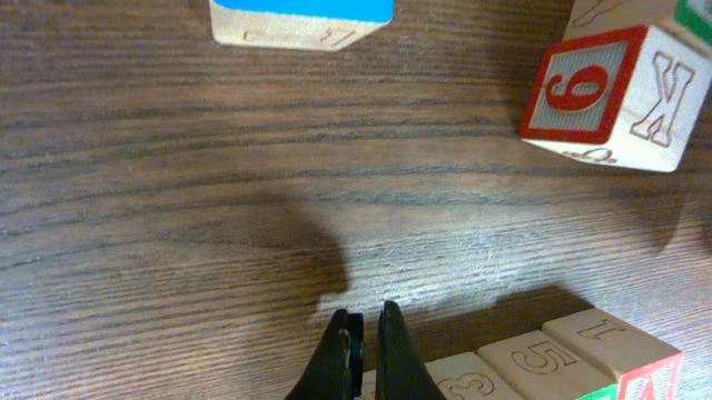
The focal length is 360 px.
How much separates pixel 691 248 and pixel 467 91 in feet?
0.467

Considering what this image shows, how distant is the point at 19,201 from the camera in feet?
0.249

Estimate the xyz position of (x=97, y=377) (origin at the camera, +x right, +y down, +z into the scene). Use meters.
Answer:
(-0.064, 0.044, 0.089)

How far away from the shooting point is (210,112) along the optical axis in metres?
0.085

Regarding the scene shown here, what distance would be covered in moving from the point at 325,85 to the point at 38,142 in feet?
0.209

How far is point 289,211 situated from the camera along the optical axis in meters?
0.096

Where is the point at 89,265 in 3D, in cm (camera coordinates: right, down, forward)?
(-6.2, 1.5, 8.3)

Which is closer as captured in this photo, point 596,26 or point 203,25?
point 203,25

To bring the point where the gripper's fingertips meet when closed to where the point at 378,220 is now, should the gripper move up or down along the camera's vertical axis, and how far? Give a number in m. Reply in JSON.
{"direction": "up", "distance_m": 0.028}

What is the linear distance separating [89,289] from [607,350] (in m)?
0.156

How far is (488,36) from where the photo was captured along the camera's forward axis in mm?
105

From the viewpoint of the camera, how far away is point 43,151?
2.98 inches

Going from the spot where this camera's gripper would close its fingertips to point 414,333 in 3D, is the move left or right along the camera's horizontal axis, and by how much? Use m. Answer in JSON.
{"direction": "right", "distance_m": 0.020}

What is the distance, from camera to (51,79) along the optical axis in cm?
7.4

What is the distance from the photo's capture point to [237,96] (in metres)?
0.086

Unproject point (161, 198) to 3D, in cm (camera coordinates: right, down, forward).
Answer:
(-4.6, -0.1, 8.5)

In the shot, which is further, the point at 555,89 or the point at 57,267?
the point at 555,89

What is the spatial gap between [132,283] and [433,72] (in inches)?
3.77

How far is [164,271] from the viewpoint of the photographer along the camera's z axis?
89 mm

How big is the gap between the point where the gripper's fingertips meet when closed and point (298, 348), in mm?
21

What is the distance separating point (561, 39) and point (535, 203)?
54mm

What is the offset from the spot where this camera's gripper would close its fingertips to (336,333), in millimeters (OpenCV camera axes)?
(-3, -5, -18)

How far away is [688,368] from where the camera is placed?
0.184m

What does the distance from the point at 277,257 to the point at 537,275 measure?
9.6 cm
